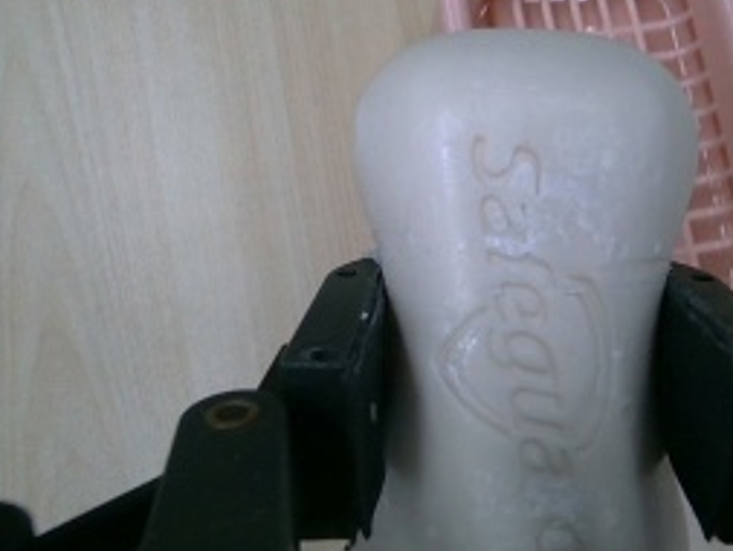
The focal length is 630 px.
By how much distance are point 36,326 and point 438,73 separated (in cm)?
17.0

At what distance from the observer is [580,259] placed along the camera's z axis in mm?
65

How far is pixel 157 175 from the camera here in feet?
0.661

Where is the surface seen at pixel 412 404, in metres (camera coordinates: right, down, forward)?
(0.006, 0.015, 0.073)

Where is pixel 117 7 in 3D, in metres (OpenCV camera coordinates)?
(-0.077, -0.085, 0.207)

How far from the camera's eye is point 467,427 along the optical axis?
6.8 centimetres

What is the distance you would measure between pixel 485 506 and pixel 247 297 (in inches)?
5.43

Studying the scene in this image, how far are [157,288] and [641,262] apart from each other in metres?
0.160

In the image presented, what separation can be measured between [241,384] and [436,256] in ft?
0.448

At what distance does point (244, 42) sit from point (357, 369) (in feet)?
0.535

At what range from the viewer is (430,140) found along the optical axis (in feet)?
0.225

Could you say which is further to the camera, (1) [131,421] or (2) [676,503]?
(1) [131,421]

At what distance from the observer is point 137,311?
0.198 meters

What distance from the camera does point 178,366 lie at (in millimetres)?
196

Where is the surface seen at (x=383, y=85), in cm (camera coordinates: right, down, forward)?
(0.2, -2.3, 7.5)

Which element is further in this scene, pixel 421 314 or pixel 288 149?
pixel 288 149

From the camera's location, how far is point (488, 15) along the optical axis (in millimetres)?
176

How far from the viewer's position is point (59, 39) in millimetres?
208

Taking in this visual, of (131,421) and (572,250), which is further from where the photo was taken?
(131,421)

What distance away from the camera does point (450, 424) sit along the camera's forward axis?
69 mm
